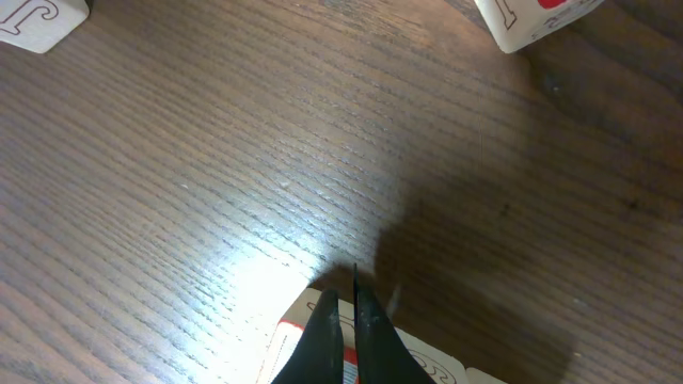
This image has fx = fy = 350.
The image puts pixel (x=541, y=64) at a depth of 11.2 centimetres.
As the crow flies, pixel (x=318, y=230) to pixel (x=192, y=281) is 5.5 centimetres.
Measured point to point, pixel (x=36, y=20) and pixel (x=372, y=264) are 15.2 centimetres apart.
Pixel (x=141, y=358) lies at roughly 14.0 centimetres from the camera.
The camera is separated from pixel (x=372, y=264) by 12.3 centimetres.
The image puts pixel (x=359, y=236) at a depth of 12.4 centimetres.
